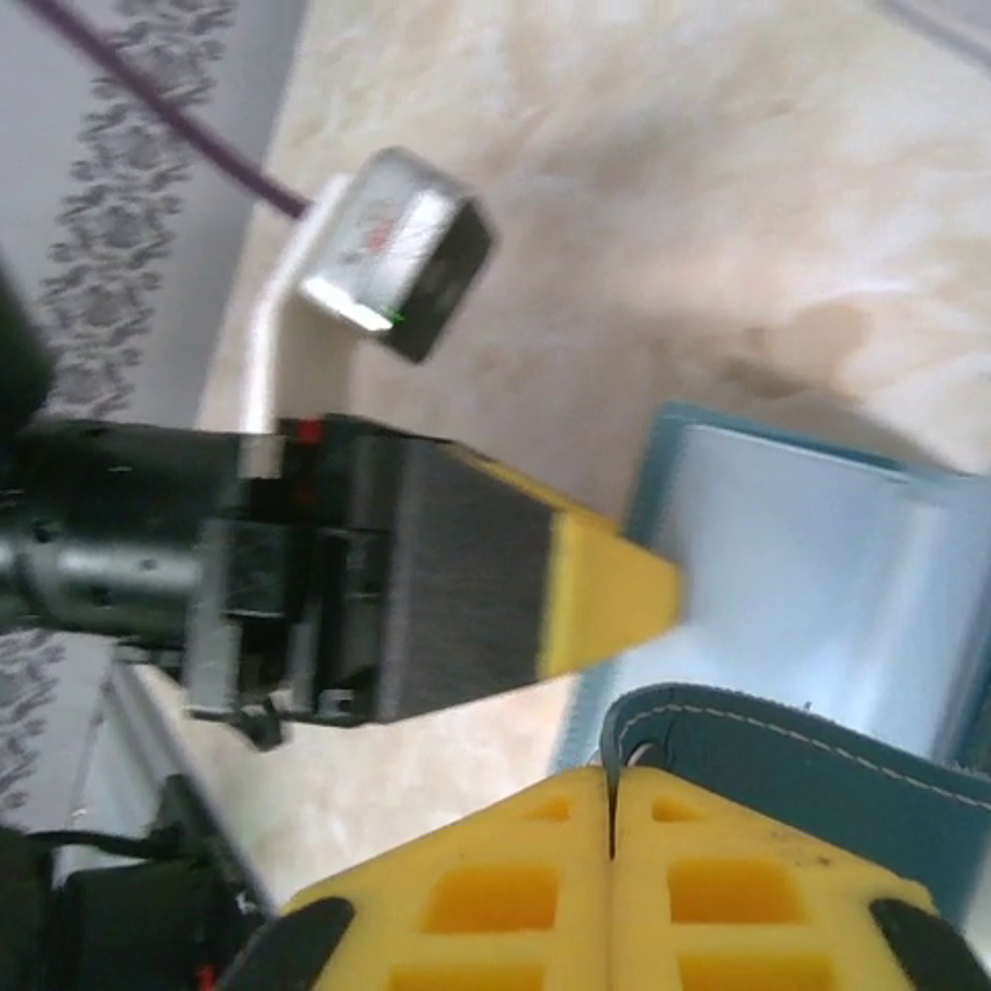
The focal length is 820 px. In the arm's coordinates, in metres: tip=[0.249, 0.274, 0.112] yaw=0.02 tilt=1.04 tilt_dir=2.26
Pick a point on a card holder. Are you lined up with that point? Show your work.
Card holder: pixel (843, 672)
Going straight down, the gripper lands at: (989, 781)
Error right in the image ≈ -0.027 m
Error up in the image ≈ 0.024 m
Image right, in the arm's axes = (cos(yaw), sin(yaw)) = (cos(0.02), sin(0.02)) = (1.000, 0.020)
Image up, in the arm's axes = (-sin(yaw), cos(yaw)) = (-0.020, 1.000)
Move = error right × image right + error up × image up = -0.027 × (1.000, 0.020) + 0.024 × (-0.020, 1.000) = (-0.027, 0.023) m
Goal = tip + move = (0.249, 0.274) + (-0.027, 0.023) = (0.222, 0.297) m
Length of the move = √((-0.027)² + 0.023²) = 0.035 m
Lined up (within 0.02 m)? 0.035 ≥ 0.02, so no
